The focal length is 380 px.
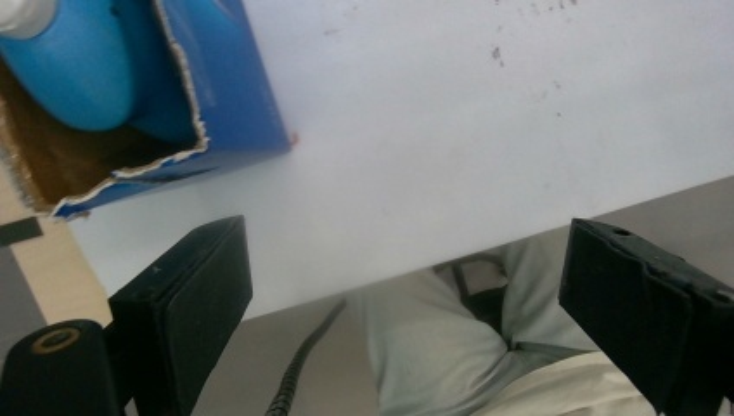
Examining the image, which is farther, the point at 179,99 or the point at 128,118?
the point at 179,99

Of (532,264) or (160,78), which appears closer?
(160,78)

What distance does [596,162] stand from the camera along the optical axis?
331 millimetres

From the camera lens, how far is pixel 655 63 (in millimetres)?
317

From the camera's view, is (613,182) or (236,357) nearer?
(613,182)

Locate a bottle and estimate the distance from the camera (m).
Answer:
(73, 66), 0.162 m

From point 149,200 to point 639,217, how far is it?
1126mm

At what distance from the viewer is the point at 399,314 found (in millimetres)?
499

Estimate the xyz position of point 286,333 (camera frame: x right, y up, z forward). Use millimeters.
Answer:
(-226, -349, 1047)

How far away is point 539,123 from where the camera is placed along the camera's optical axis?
32.6 centimetres

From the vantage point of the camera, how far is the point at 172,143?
266 mm

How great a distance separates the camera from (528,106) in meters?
0.324

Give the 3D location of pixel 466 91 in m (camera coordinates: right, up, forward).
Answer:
(0.085, 0.101, 0.323)

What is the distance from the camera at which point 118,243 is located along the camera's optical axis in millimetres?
351

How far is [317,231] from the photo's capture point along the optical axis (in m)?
0.345

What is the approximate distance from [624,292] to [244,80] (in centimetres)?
24.7

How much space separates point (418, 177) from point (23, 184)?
0.262 m

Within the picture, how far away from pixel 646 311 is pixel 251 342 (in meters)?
1.110
